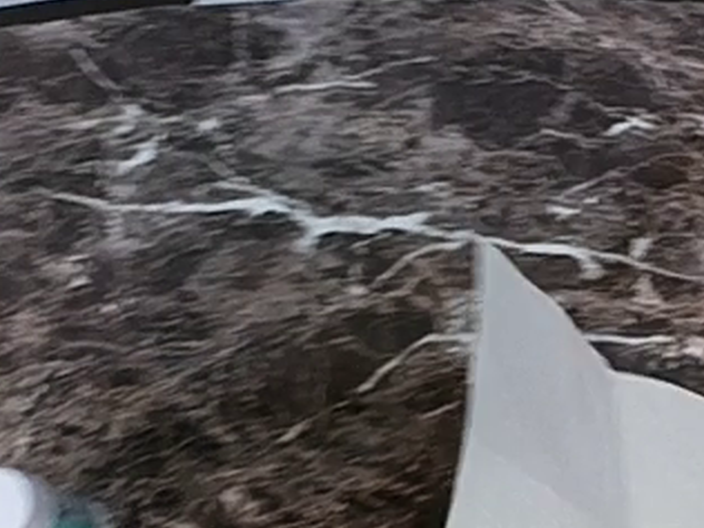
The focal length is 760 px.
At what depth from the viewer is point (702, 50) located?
1.330 feet

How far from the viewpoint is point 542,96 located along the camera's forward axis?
38.7cm

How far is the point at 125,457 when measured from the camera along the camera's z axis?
310 mm

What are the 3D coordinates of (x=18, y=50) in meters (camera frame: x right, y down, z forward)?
(-0.191, -0.123, 0.399)

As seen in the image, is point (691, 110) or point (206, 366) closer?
point (206, 366)

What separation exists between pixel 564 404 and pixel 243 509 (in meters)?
0.14

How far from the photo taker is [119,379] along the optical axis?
0.32 m

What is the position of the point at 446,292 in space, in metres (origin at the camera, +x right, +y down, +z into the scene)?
(0.043, 0.013, 0.341)

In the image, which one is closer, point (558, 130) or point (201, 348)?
point (201, 348)

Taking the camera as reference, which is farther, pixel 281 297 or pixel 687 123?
pixel 687 123

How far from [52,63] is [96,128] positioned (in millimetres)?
57

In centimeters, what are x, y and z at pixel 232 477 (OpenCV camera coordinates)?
(-5.0, 8.9, 30.7)

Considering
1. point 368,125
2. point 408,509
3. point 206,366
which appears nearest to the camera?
point 408,509

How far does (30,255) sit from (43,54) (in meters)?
0.13

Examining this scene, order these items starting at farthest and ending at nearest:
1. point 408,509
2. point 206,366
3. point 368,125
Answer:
point 368,125, point 206,366, point 408,509

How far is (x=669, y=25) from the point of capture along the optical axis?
412 mm

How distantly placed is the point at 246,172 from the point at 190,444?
13.3 cm

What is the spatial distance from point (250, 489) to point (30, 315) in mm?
132

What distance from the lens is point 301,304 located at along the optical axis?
1.112ft

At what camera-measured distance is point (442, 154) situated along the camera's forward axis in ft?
1.22

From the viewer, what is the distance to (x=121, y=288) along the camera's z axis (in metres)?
0.34

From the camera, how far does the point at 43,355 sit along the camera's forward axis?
32.8cm

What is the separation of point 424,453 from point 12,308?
0.20m
